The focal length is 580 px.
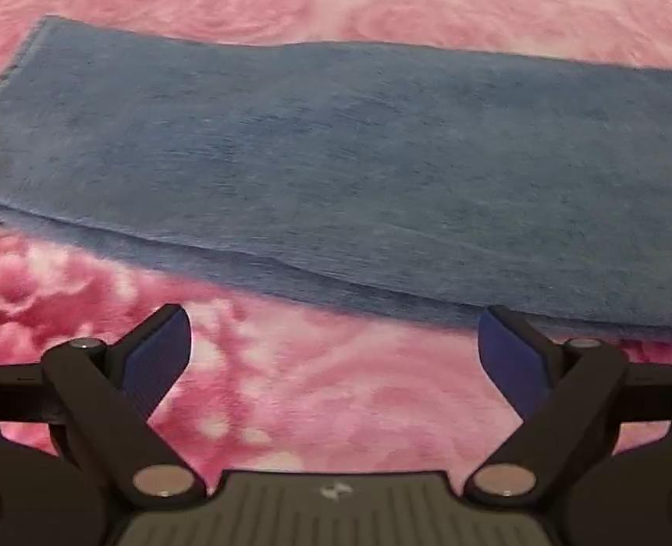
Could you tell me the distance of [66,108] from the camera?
1.041 feet

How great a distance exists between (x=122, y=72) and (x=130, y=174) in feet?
0.304

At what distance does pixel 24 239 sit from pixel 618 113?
35.2cm

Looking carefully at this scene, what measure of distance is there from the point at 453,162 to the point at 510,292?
8.4cm

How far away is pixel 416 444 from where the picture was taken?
225 mm

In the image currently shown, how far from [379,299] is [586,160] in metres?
0.149

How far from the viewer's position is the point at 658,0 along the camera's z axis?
0.469 m

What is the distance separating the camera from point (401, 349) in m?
0.247

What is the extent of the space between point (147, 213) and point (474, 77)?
0.202 m

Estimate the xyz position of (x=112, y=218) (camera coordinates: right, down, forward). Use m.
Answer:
(-0.110, -0.024, 0.272)

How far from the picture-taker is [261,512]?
62 mm

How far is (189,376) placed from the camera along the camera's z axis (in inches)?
9.27

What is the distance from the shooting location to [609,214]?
28.0cm

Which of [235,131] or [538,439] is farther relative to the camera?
[235,131]

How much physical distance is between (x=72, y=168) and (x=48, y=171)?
1.4 cm

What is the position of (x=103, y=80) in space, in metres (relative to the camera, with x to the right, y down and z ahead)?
(-0.148, -0.117, 0.333)

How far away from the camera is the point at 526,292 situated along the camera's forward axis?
0.254 meters

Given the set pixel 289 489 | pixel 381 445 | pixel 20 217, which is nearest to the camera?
pixel 289 489

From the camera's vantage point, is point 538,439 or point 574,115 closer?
point 538,439

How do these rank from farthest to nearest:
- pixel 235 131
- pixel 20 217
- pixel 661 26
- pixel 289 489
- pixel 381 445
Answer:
1. pixel 661 26
2. pixel 235 131
3. pixel 20 217
4. pixel 381 445
5. pixel 289 489

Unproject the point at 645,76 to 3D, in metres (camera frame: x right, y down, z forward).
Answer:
(0.213, -0.127, 0.344)

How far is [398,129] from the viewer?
0.310 meters

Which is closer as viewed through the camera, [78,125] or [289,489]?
[289,489]
